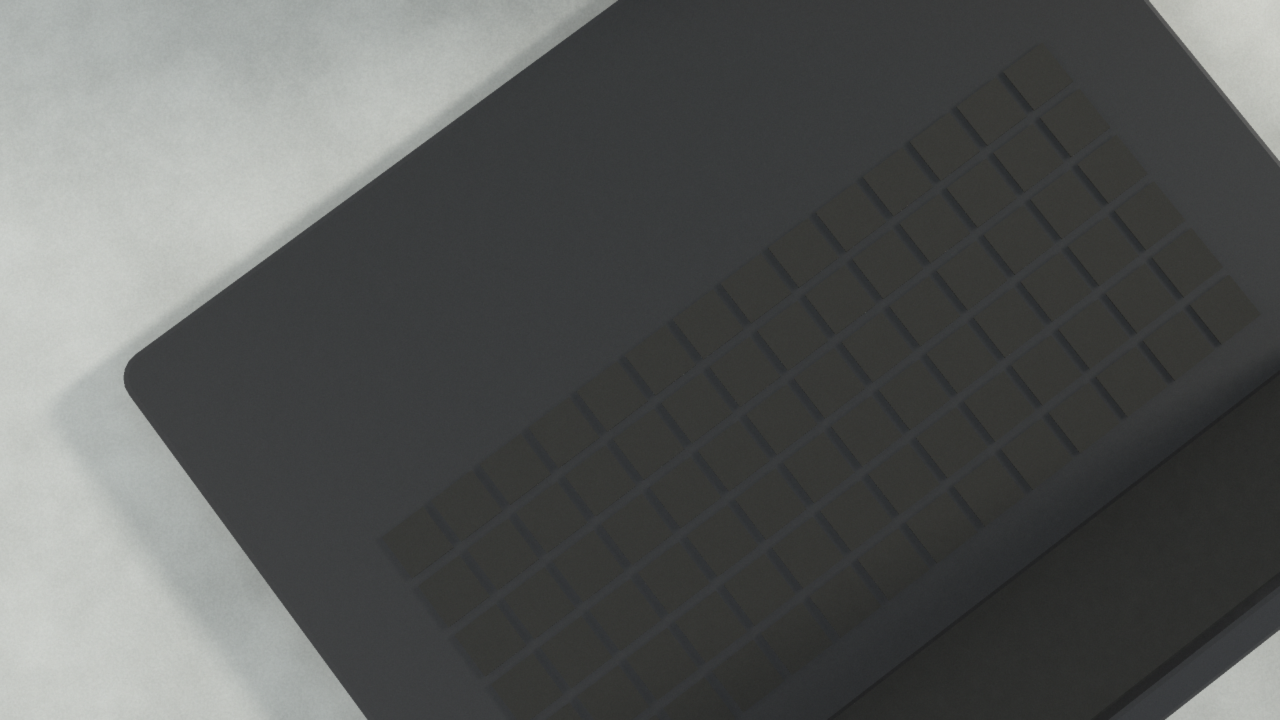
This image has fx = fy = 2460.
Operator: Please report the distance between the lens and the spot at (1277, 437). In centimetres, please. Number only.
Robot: 69.3
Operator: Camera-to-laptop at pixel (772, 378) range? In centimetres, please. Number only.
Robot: 77.4
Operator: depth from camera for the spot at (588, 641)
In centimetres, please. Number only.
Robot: 76.2
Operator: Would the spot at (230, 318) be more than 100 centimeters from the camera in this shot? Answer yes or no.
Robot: no
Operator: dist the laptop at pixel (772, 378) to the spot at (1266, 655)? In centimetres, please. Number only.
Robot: 17.8
